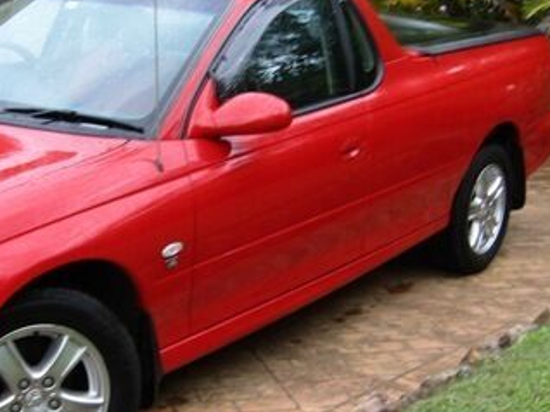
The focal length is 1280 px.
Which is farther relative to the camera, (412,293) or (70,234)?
(412,293)

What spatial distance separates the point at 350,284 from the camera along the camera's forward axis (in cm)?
663

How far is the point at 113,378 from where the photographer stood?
4.22 m

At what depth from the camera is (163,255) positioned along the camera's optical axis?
4.42m

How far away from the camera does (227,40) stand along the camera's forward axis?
16.2ft

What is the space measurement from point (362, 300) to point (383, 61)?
1.24m

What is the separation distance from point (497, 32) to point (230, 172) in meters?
2.86

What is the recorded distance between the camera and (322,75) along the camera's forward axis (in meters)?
5.50

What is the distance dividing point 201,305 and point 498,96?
267 centimetres

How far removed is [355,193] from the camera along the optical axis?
5537 mm

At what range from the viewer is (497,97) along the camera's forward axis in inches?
265

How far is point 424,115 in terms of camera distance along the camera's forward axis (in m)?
6.05

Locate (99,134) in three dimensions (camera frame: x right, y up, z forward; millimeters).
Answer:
(-624, 256, 4541)

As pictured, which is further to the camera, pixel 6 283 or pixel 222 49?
pixel 222 49

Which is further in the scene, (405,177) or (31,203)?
(405,177)

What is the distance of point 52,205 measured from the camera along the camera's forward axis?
4060mm

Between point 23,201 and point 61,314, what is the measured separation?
37 cm

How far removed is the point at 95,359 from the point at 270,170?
3.77ft

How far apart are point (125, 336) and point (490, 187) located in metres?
3.17

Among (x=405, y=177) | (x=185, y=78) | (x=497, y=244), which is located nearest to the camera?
(x=185, y=78)

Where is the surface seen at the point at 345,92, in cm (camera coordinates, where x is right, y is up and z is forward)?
(30, 49, 559)

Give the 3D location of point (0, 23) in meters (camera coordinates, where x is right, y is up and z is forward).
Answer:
(-1.14, 0.76, 5.28)

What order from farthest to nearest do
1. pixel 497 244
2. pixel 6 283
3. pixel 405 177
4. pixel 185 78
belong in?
pixel 497 244
pixel 405 177
pixel 185 78
pixel 6 283
